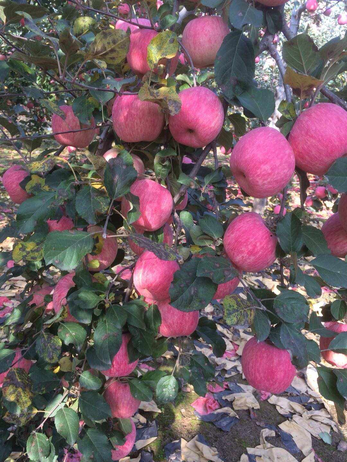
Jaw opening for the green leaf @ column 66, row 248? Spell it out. forty-nine millimetres
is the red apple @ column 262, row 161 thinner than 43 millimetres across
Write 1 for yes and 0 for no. 0
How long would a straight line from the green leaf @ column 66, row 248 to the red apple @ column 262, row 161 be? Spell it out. two hundred sixty-five millimetres
